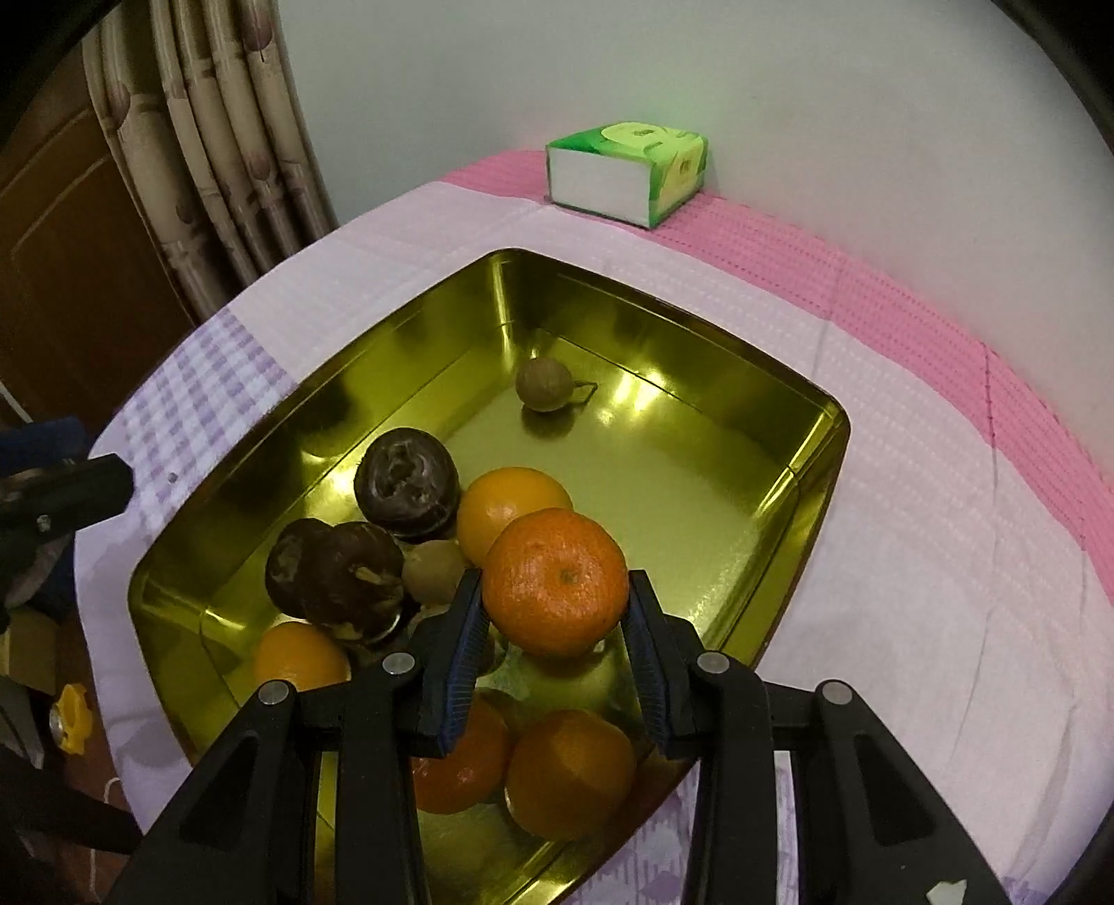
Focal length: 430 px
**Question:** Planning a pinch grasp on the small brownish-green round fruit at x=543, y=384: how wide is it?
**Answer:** 24 mm.

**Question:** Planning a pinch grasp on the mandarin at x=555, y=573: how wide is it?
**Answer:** 36 mm.

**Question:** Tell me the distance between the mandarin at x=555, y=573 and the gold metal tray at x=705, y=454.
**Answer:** 103 mm.

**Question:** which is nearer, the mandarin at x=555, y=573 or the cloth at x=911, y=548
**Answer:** The mandarin.

